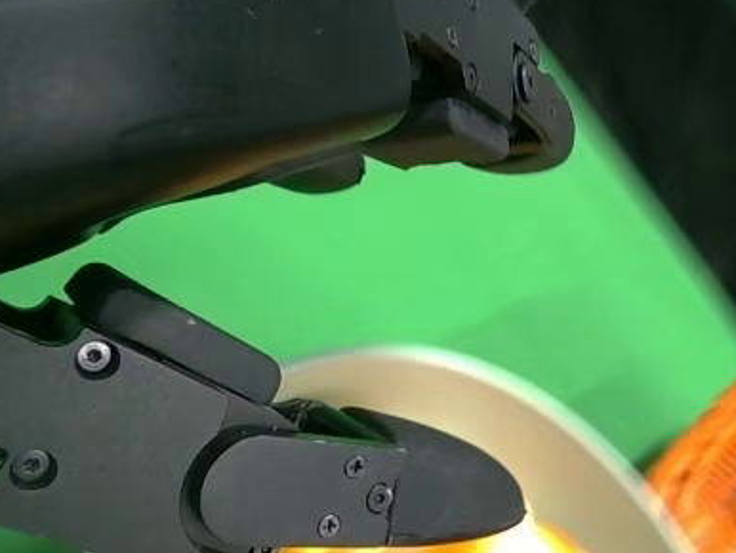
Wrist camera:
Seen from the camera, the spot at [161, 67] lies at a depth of 8 cm.
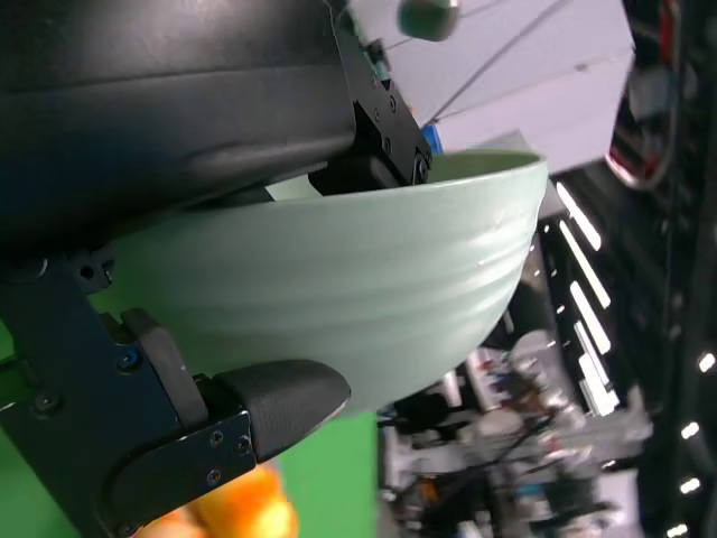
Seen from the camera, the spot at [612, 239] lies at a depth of 478 cm.
